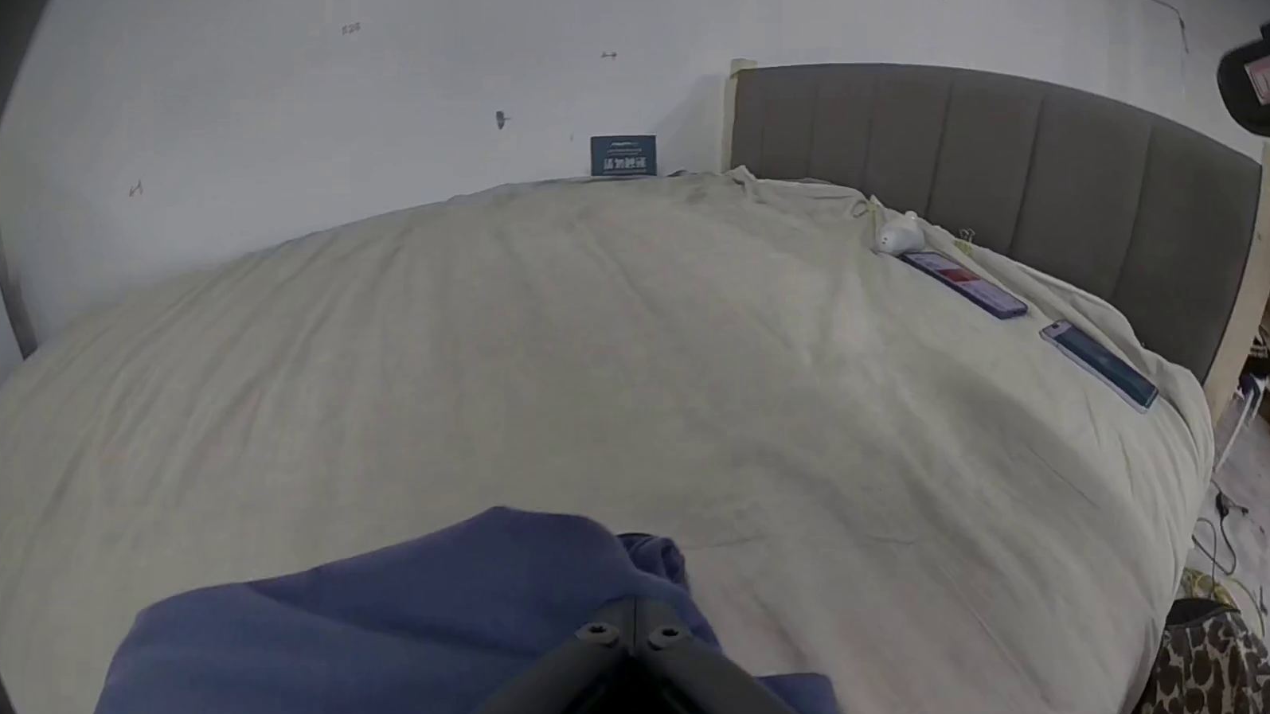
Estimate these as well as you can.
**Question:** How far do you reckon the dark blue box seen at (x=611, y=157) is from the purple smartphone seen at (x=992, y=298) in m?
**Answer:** Estimated: 0.948 m.

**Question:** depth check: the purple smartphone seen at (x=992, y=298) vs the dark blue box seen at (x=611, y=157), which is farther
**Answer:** The dark blue box, it's more distant.

